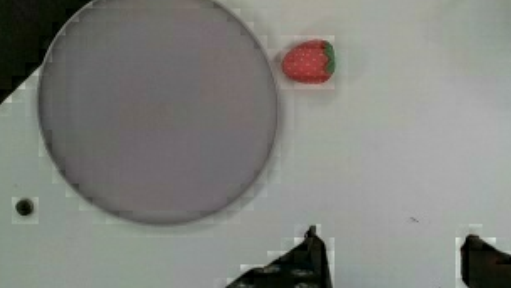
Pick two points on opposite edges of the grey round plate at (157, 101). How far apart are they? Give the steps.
Real span ~ 23.3 cm
Edge pixels: (37, 104), (278, 104)
Apparent span = 278 - 37 = 241 px
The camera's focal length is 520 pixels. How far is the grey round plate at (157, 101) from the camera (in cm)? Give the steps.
Distance from the camera = focal length * real span / apparent span = 520 * 23.3 / 241 = 50.3 cm
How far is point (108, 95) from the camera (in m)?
0.508
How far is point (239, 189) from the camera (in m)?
0.511
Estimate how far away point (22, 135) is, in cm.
52.7
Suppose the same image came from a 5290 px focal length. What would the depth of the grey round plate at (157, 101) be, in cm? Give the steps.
Distance from the camera = focal length * real span / apparent span = 5290 * 23.3 / 241 = 511.4 cm
